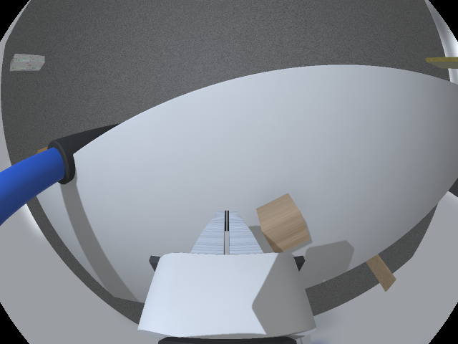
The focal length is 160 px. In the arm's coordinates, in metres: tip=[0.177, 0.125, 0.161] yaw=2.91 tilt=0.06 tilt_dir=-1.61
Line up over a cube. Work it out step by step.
Cube: pixel (282, 223)
Going straight down, the gripper lands at: (227, 187)
Gap right in the picture ≈ 0.066 m
Gap up in the picture ≈ -0.022 m
Picture right, in the arm's axes = (cos(yaw), sin(yaw)) = (cos(2.91), sin(2.91)) = (-0.973, 0.230)
Picture up, in the arm's axes = (-sin(yaw), cos(yaw)) = (-0.230, -0.973)
Move = gap right × picture right + gap up × picture up = 0.066 × (-0.973, 0.230) + (-0.022) × (-0.230, -0.973) = (-0.059, 0.037) m
New position = tip + move = (0.177, 0.125) + (-0.059, 0.037) = (0.118, 0.162) m
Length of the move = √((-0.059)² + 0.037²) = 0.070 m
Lined up already (within 0.02 m)? 0.070 ≥ 0.02, so no
